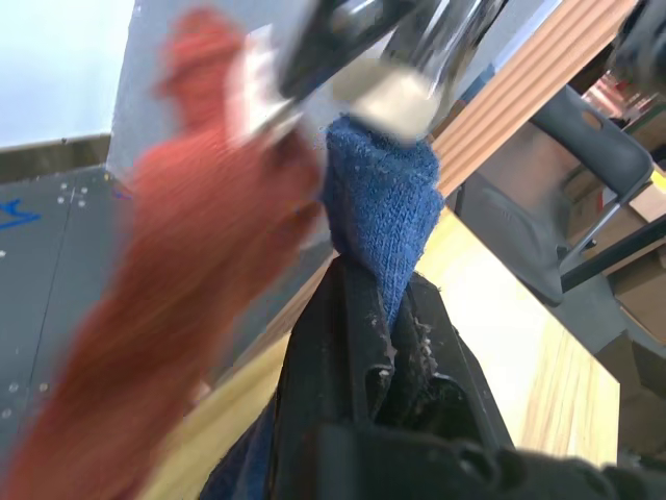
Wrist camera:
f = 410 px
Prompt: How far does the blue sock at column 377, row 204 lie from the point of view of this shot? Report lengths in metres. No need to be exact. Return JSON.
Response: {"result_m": 0.07}

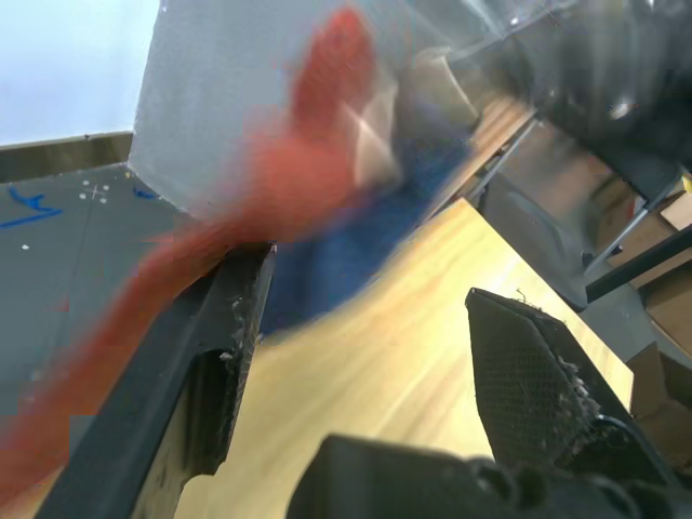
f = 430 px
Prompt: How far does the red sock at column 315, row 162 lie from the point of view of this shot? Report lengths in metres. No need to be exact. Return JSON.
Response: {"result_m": 0.08}

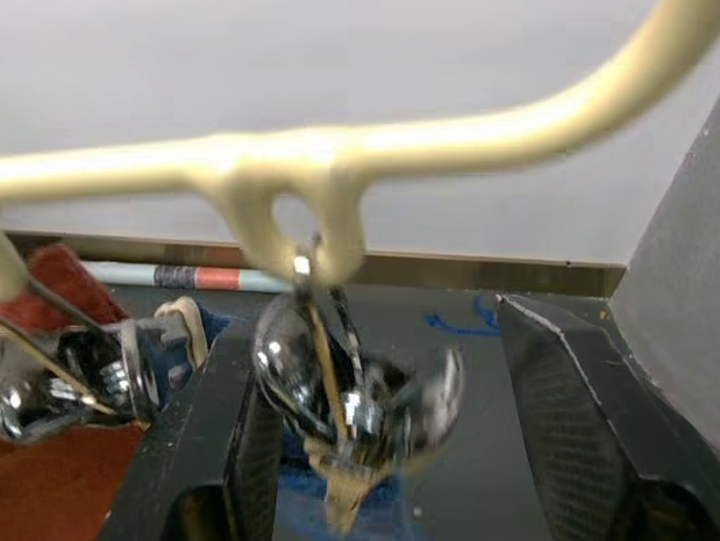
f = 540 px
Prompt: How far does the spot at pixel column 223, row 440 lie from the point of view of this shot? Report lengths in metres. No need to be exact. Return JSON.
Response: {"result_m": 0.06}

